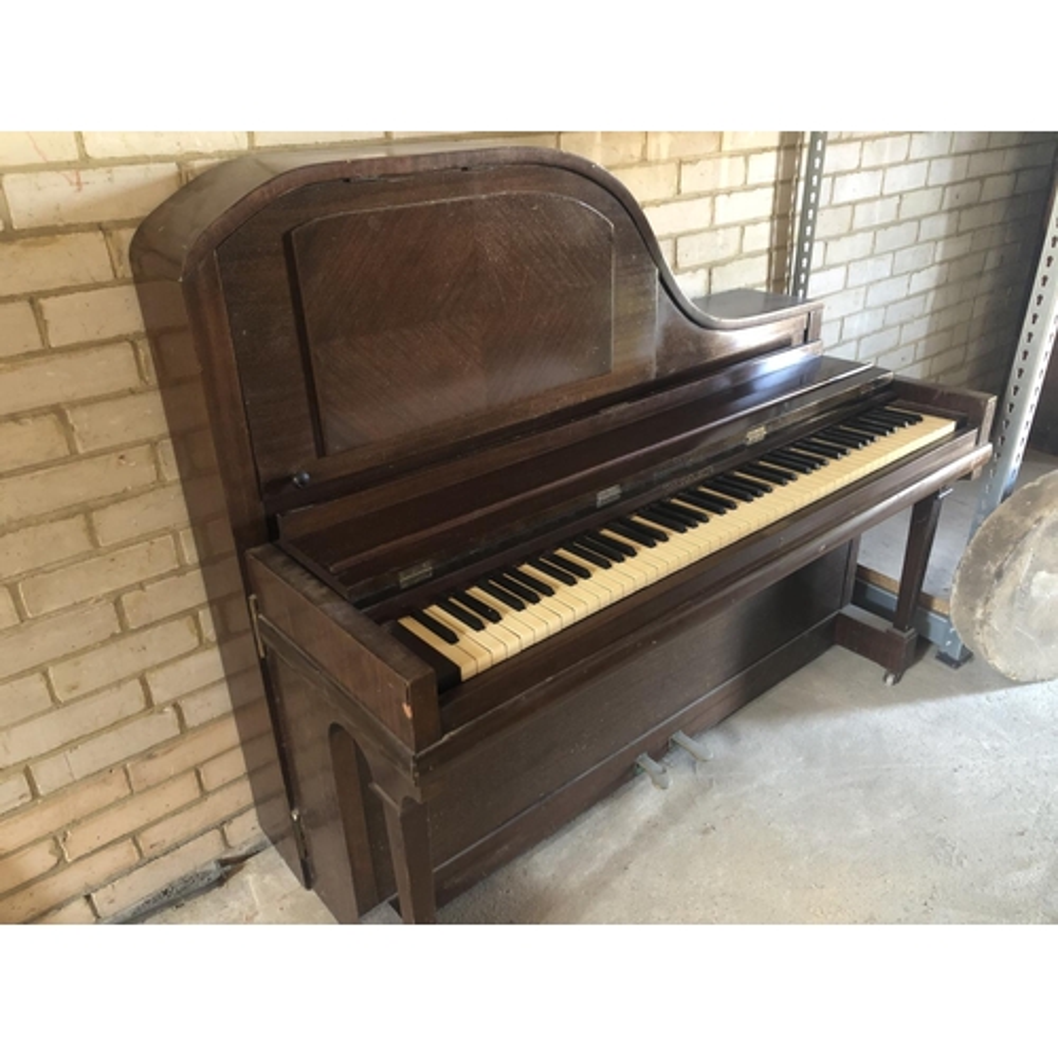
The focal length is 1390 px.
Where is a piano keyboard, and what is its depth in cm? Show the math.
Pixel: (657, 540)
Opposite edges: (428, 646), (953, 422)
Size in the image = √((953 - 428)² + (646 - 422)²) = 571 px
Physical size ≈ 95.0 cm
Distance = focal length · physical size / size in the image = 1390 · 95.0 / 571 = 231.3 cm
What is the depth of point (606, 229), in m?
2.45
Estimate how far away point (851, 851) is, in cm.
270.4
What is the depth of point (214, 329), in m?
2.05
